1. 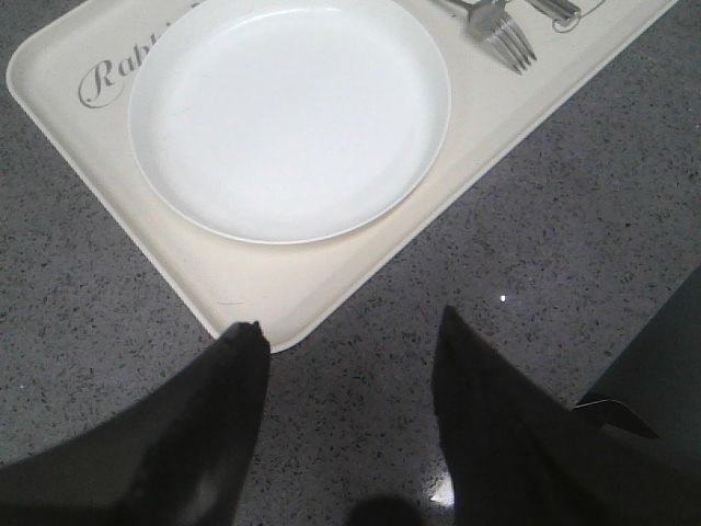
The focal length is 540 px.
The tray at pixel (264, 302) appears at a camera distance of 28 centimeters.
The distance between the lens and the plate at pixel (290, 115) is 33 centimeters.
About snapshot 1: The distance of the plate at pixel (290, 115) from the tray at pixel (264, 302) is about 12 centimeters.
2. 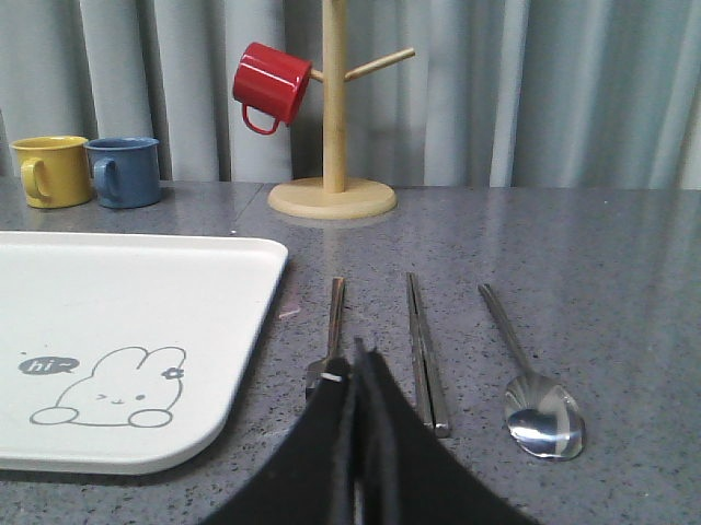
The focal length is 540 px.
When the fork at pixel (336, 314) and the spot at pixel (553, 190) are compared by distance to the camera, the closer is the fork at pixel (336, 314).
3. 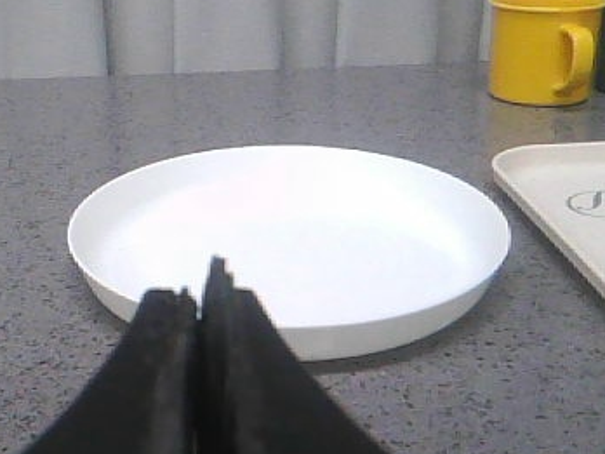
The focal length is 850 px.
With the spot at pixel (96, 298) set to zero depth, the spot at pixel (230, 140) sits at 20 centimeters.
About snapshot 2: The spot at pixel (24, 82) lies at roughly 68 centimeters from the camera.
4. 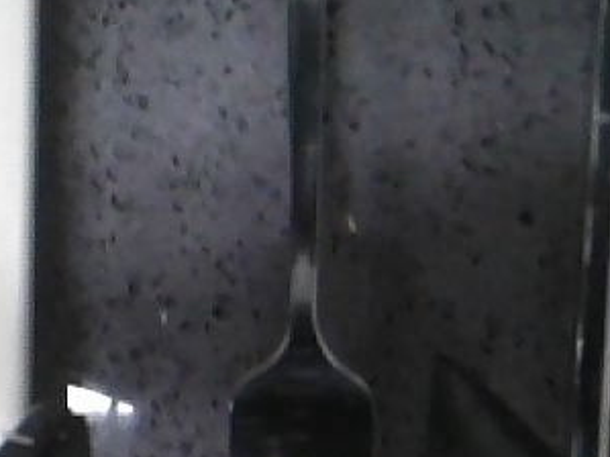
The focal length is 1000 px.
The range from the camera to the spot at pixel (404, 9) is 17 centimeters.
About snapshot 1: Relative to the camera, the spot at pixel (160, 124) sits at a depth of 32 centimeters.
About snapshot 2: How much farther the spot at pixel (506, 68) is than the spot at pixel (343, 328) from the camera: 30 centimeters.
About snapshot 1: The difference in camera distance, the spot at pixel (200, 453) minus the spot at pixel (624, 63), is -25 centimeters.
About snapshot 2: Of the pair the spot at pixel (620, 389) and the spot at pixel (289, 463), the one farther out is the spot at pixel (620, 389).
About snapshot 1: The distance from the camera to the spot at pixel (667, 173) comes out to 30 centimeters.
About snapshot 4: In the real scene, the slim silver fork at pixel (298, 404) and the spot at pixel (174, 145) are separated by 5 centimeters, point to point.
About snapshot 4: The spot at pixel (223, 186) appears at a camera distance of 17 centimeters.
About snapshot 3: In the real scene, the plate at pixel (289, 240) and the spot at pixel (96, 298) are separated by 10 centimeters, point to point.
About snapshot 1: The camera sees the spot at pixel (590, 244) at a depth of 29 centimeters.
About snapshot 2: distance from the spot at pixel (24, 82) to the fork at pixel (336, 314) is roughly 57 centimeters
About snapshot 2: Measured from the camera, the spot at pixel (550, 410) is 27 centimeters away.
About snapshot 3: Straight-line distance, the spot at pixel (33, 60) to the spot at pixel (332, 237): 40 centimeters.
